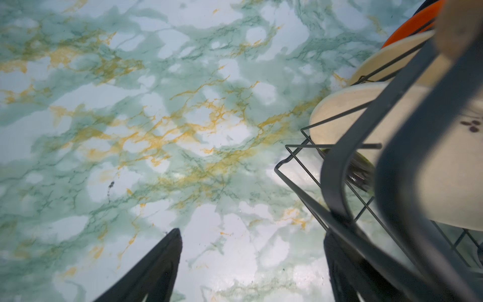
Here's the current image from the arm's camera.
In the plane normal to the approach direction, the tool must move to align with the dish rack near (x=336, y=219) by 3.9 cm right and 2.4 cm up.
